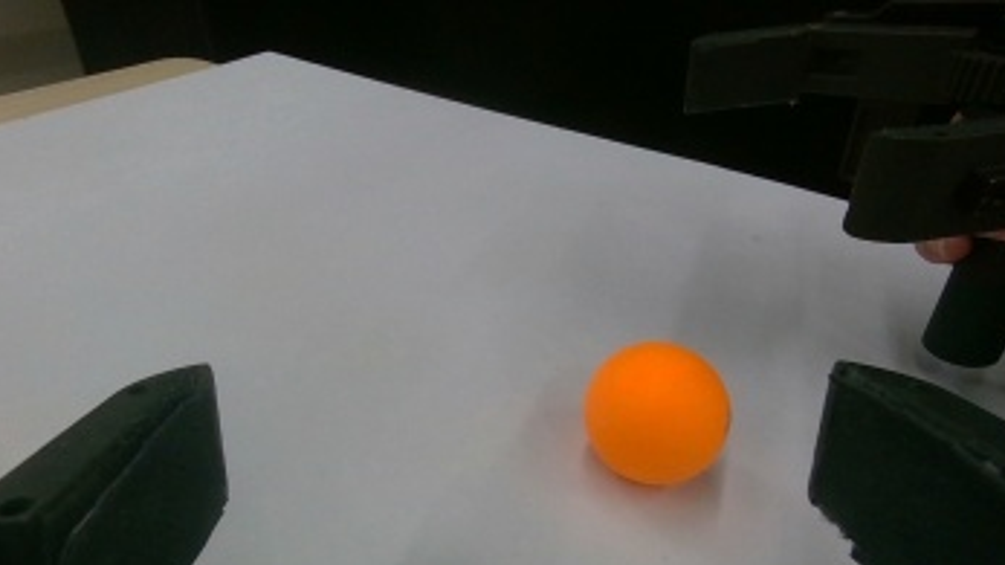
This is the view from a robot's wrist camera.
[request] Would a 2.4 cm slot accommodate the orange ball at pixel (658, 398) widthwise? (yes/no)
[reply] no
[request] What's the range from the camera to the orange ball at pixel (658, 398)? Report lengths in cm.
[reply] 16.5 cm
